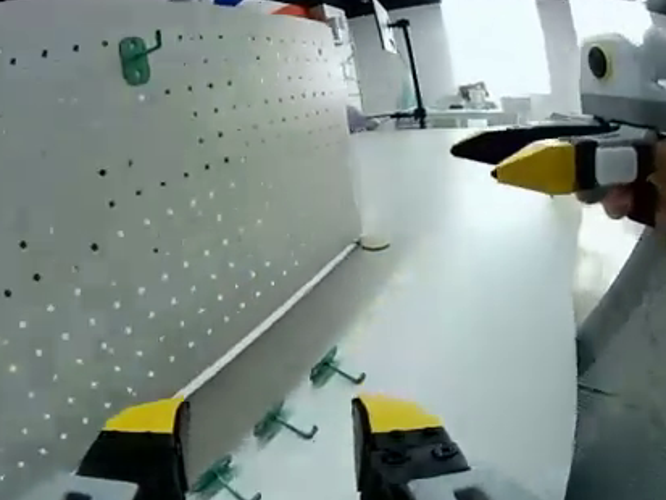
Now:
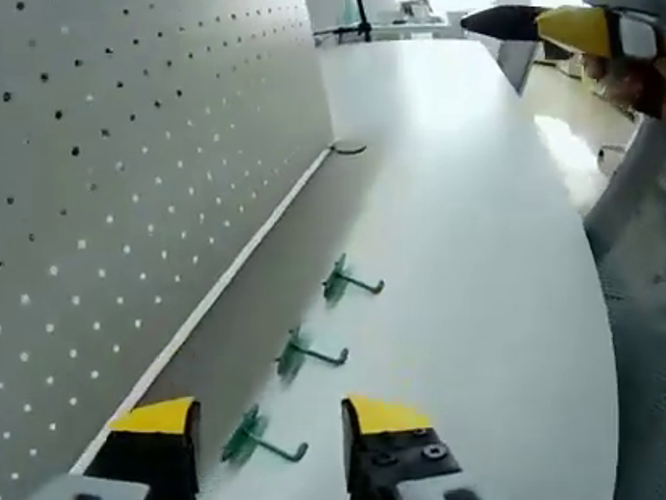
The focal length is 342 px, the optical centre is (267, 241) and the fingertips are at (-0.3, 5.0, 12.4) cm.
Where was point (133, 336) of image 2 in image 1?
[123, 399]
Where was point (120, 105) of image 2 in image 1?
[160, 199]
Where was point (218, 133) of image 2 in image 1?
[245, 225]
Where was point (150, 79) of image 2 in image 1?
[191, 175]
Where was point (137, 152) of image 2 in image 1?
[169, 238]
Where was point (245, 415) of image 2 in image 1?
[218, 461]
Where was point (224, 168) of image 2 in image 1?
[248, 258]
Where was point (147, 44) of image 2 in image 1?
[190, 143]
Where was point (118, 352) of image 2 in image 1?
[108, 408]
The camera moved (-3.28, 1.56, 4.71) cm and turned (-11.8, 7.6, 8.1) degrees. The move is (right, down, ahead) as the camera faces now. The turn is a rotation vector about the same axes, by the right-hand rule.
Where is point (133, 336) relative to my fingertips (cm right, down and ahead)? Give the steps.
Same point in image 1: (123, 399)
Lens distortion: too large to triangulate
Depth ≈ 23.4 cm
Right of the camera ≈ -10.0 cm
Down from the camera ≈ 7.1 cm
From the fingertips = (right, down, depth) - fingertips = (-10.0, 7.1, 23.4) - (-0.3, 5.0, 12.4) = (-9.7, 2.1, 11.0) cm
Between the fingers? no
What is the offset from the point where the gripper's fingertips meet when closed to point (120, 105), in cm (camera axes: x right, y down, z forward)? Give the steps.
Same point in image 1: (160, 199)
Lens distortion: too large to triangulate
Depth ≈ 20.0 cm
Right of the camera ≈ -9.8 cm
Down from the camera ≈ -9.0 cm
From the fingertips = (right, down, depth) - fingertips = (-9.8, -9.0, 20.0) - (-0.3, 5.0, 12.4) = (-9.5, -14.0, 7.6) cm
Between the fingers? no
